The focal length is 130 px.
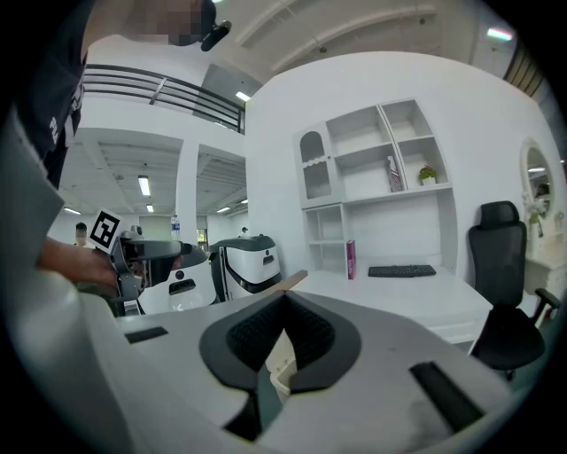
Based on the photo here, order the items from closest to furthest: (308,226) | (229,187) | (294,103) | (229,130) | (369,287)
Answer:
1. (369,287)
2. (308,226)
3. (294,103)
4. (229,130)
5. (229,187)

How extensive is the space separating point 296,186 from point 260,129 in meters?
1.333

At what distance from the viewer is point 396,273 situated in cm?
70.7

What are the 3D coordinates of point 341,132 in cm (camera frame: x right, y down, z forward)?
(53.3, -82.3, 103.8)

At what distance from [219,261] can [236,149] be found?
6.171ft

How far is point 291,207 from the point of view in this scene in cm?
154.0

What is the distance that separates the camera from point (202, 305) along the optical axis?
72.3cm

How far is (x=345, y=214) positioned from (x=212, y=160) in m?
2.807

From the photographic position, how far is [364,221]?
1.032m

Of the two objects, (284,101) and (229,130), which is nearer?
(284,101)

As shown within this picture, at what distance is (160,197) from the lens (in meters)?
3.568

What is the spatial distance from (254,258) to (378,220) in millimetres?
1136

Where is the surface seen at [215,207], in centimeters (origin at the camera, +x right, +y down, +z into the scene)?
(-323.5, -64.9, 589.5)

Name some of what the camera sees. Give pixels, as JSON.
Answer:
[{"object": "bin", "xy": [278, 367]}]

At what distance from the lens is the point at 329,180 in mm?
898

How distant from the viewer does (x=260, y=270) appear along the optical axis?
3.997 feet

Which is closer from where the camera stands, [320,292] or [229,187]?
[320,292]

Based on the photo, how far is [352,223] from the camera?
1.098m
